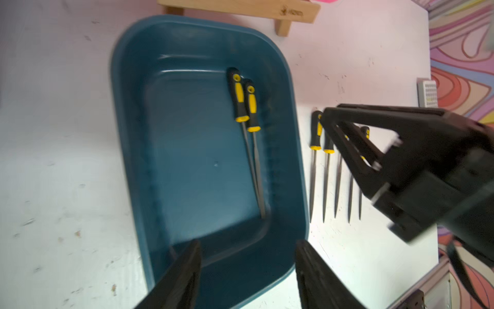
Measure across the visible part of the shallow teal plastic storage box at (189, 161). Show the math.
Actual size: about 16.3 cm
Endpoints: (125, 170), (300, 147)
Apparent size = sqrt((300 - 125)^2 + (170 - 147)^2) = 177 px
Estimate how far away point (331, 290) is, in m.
0.06
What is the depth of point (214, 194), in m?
0.21
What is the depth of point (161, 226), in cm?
18.4
